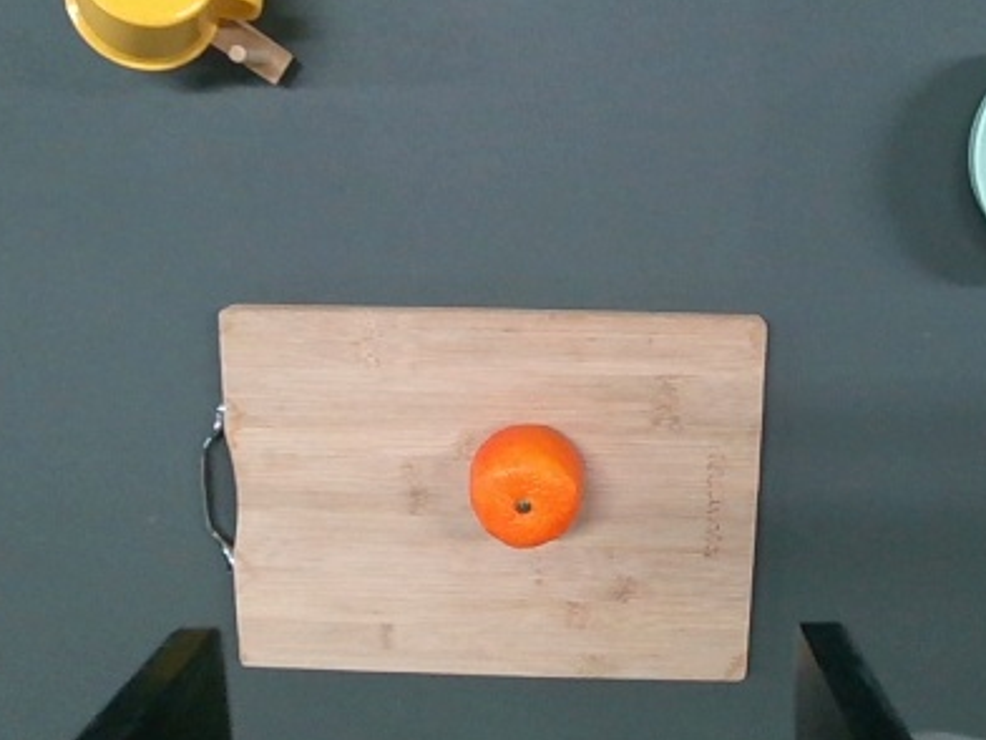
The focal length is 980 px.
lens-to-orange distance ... 21.5 inches
